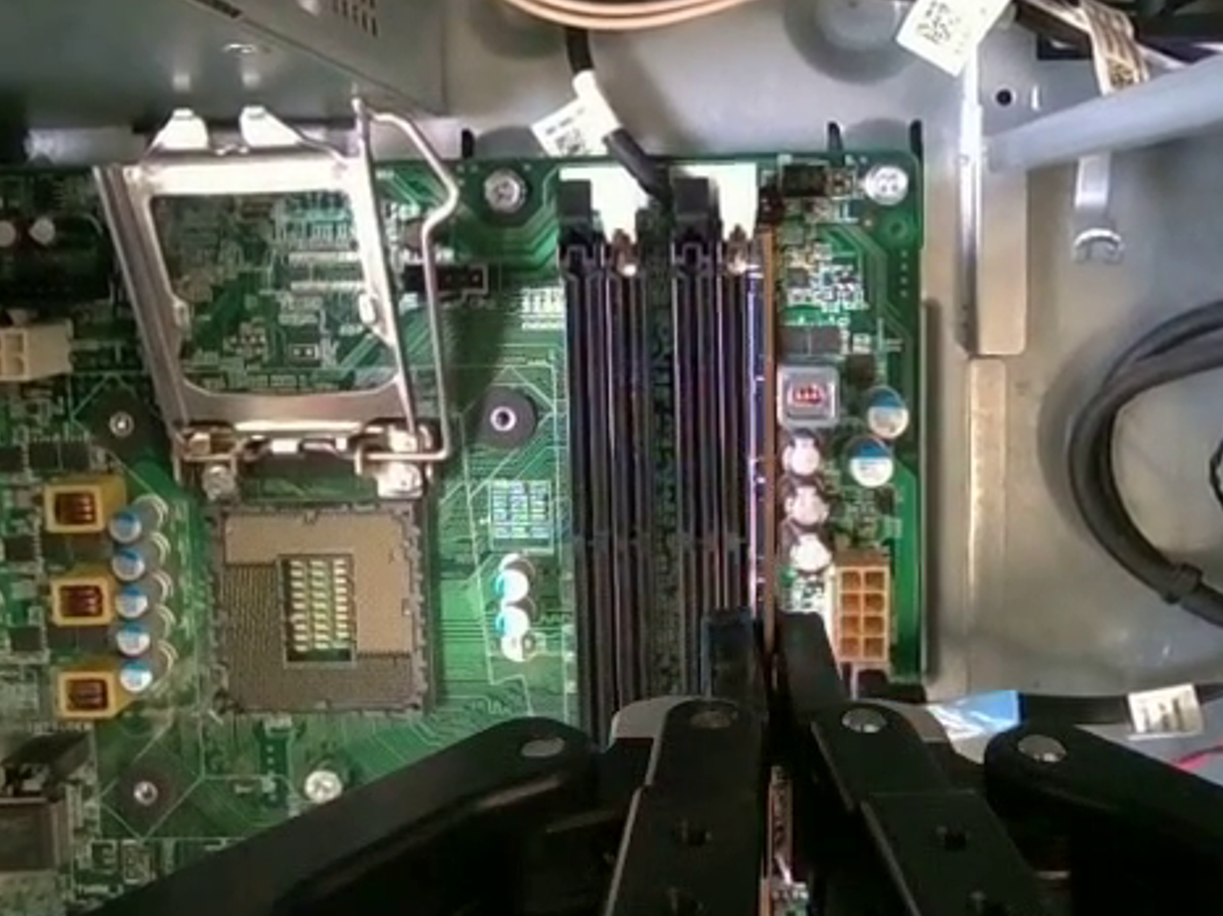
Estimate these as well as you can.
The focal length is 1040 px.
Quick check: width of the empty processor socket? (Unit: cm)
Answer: 3.8cm.
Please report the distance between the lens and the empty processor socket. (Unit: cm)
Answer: 20.3cm.
